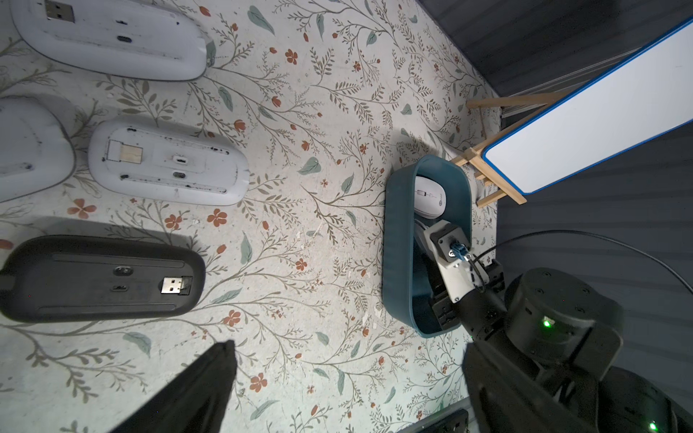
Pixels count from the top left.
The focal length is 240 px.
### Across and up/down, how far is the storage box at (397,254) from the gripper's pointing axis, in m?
0.072 m to the right and 0.110 m down.

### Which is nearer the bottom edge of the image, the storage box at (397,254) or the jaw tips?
The jaw tips.

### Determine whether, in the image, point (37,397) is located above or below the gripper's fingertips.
Below.

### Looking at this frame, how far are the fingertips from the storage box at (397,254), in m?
0.252 m.

